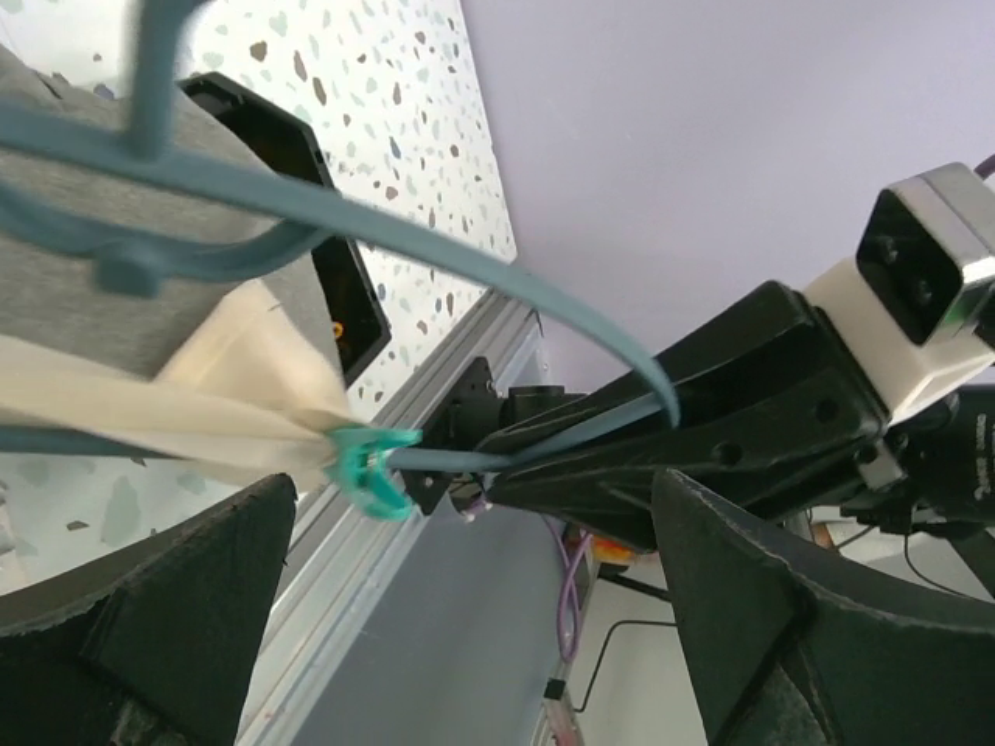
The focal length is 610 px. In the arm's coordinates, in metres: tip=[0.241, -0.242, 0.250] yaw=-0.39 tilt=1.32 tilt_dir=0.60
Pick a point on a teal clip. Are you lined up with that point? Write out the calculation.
Teal clip: pixel (370, 476)
Where the gripper would land, going straight down: (345, 473)
Error right in the picture ≈ 0.006 m
Error up in the picture ≈ -0.001 m
Picture right, in the arm's axes = (cos(yaw), sin(yaw)) = (cos(-0.39), sin(-0.39)) = (0.925, -0.380)
Picture up, in the arm's axes = (-sin(yaw), cos(yaw)) = (0.380, 0.925)
Move = error right * picture right + error up * picture up = 0.006 * (0.925, -0.380) + (-0.001) * (0.380, 0.925) = (0.005, -0.003) m
Target = tip + move = (0.241, -0.242) + (0.005, -0.003) = (0.246, -0.245) m
Distance to move = sqrt(0.005^2 + (-0.003)^2) = 0.006 m
Lined up (within 0.02 m)? 0.006 < 0.02, so yes
